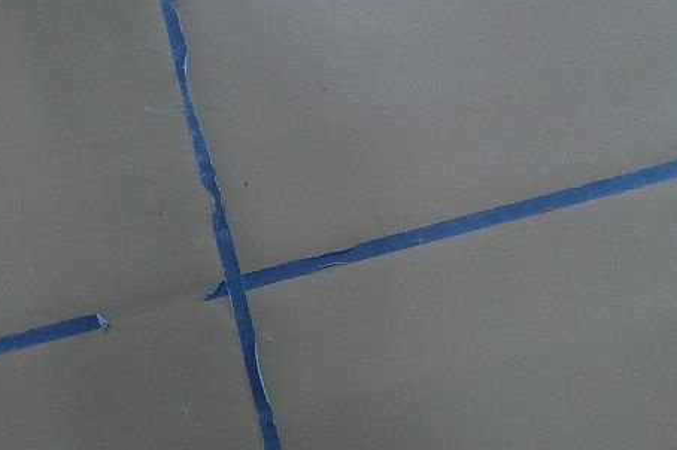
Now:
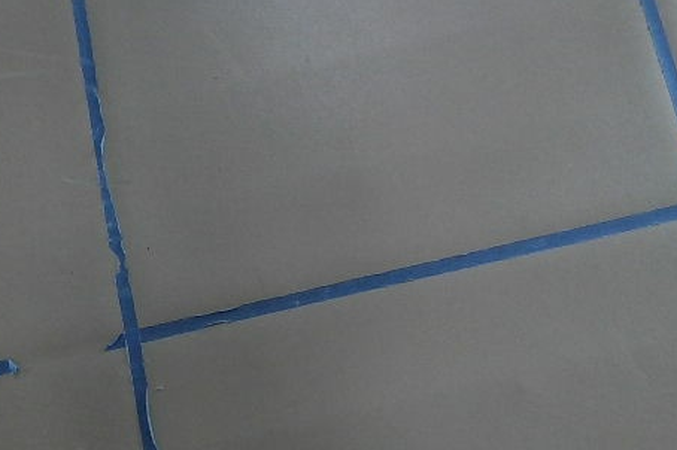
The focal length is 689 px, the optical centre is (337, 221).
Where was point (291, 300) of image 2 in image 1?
[413, 237]
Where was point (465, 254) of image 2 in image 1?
[611, 178]
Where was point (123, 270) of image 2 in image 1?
[219, 209]
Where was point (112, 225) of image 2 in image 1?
[203, 159]
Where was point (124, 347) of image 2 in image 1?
[227, 296]
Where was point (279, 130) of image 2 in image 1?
[389, 42]
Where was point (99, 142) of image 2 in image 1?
[181, 63]
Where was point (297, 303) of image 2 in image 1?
[420, 240]
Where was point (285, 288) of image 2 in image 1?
[405, 224]
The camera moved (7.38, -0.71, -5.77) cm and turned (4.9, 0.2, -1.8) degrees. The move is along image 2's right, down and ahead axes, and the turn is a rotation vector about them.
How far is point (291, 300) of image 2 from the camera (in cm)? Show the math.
Match in image 1: (413, 237)
Lens distortion: small
With the camera's turn undone = (413, 237) rotated by (-4.9, -0.2, 1.8) degrees = (410, 299)
Parallax in x = 410 − 291 = 119 px
Pixels from centre = 410 − 337 = 73 px
Depth = (focal length × move right − pixels from centre × move ahead) ÷ parallax = (689 × 7.38 − 73 × (-5.77)) ÷ 119 = (5084.82 − (-421.21)) ÷ 119 = 5506.03 ÷ 119 = 46.3 cm
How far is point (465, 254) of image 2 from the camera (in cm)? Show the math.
Match in image 1: (611, 178)
Lens distortion: small
With the camera's turn undone = (611, 178) rotated by (-4.9, -0.2, 1.8) degrees = (608, 246)
Parallax in x = 608 − 465 = 143 px
Pixels from centre = 608 − 337 = 271 px
Depth = (focal length × move right − pixels from centre × move ahead) ÷ parallax = (689 × 7.38 − 271 × (-5.77)) ÷ 143 = (5084.82 − (-1563.67)) ÷ 143 = 6648.49 ÷ 143 = 46.5 cm
